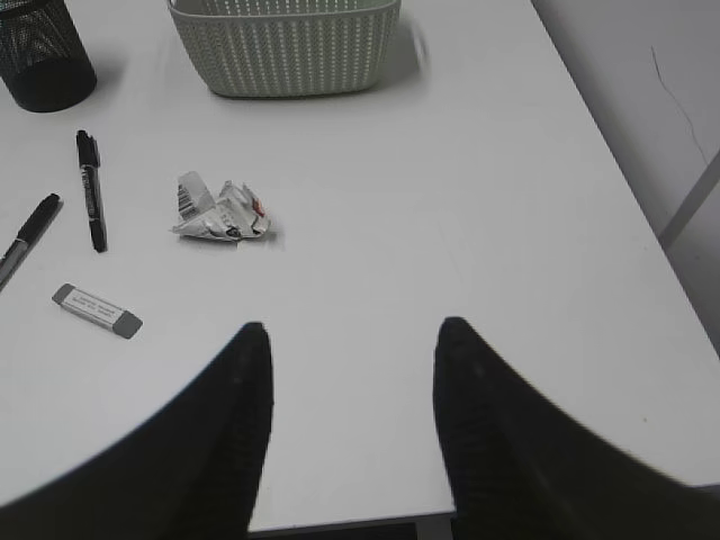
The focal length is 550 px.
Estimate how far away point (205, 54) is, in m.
0.469
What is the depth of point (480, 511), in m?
0.089
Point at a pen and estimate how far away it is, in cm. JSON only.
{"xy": [90, 188], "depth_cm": 43.4}
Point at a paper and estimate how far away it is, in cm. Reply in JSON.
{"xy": [222, 212], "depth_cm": 41.1}
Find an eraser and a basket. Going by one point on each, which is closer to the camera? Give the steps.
Eraser: pixel (97, 311), depth ≈ 36.3 cm
Basket: pixel (287, 45), depth ≈ 46.1 cm
Depths: 36.3 < 46.1
Answer: eraser
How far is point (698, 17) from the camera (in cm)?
41.7
